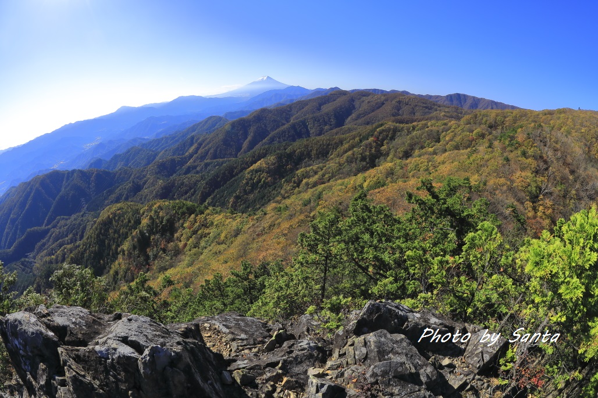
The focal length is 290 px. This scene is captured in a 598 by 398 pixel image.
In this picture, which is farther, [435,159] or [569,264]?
[435,159]

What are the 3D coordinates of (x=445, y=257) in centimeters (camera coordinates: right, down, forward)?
(626, 249, 1244)

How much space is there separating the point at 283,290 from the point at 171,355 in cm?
996

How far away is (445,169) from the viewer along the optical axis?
128 feet

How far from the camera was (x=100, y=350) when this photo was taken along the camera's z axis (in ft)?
21.3

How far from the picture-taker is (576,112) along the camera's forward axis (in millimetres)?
54031

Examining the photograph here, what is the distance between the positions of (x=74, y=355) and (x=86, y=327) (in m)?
1.07

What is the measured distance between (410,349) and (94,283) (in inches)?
733

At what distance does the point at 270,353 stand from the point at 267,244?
29572 millimetres

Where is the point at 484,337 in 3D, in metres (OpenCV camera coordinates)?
(5.80, 4.34, 9.11)

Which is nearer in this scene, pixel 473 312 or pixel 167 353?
pixel 167 353

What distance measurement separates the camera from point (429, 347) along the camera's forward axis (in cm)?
930

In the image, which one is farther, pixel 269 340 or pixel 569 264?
pixel 269 340

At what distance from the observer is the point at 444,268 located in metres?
12.2

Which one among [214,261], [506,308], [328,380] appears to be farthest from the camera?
[214,261]

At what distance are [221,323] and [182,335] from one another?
9.84 ft

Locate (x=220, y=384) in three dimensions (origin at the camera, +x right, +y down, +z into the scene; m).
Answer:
(-2.06, 4.85, 7.60)

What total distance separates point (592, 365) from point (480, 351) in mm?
2606

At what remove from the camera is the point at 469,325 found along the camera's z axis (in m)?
9.95

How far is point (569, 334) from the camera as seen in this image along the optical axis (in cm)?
780

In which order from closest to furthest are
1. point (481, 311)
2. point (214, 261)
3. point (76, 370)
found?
point (76, 370) → point (481, 311) → point (214, 261)

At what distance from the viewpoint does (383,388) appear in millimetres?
7082

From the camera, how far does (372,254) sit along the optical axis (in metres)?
13.5
